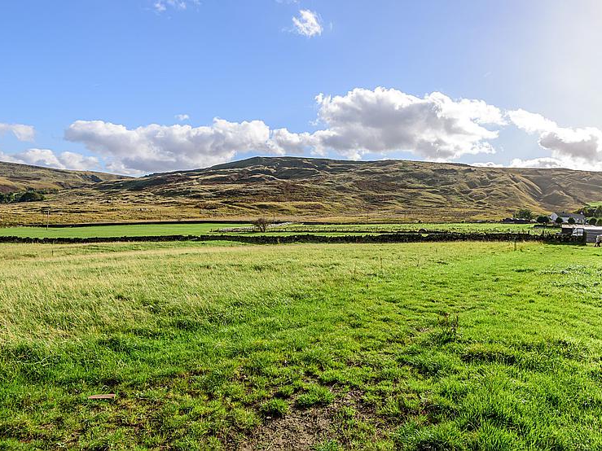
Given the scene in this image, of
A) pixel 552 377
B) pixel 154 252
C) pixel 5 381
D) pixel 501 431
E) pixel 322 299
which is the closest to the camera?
pixel 501 431

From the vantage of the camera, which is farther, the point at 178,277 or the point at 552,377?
the point at 178,277

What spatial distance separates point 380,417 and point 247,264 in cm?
1804

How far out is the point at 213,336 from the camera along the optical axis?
999cm

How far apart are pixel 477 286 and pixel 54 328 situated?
1499 centimetres

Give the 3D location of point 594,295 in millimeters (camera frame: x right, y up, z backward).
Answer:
(10803, -2582, -12662)

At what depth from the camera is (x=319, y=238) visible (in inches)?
2041

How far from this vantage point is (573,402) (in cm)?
568

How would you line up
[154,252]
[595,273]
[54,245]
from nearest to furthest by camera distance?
[595,273], [154,252], [54,245]

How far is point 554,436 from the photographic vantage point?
494 cm

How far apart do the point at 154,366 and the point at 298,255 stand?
22.0 metres

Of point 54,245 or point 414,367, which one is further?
point 54,245

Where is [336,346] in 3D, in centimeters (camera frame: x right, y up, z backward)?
(87, -295, -890)

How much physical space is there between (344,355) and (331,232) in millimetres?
56693

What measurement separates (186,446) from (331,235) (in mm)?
50340

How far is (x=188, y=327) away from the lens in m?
10.8

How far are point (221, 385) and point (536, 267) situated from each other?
20600 mm

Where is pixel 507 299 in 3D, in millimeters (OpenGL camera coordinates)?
(7481, -2707, -12688)

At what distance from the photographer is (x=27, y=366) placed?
8.36 m

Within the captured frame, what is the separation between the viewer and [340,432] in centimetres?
561

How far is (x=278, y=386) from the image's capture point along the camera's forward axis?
7.14 m

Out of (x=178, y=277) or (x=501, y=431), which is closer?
(x=501, y=431)

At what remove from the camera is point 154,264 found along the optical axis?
2378 centimetres
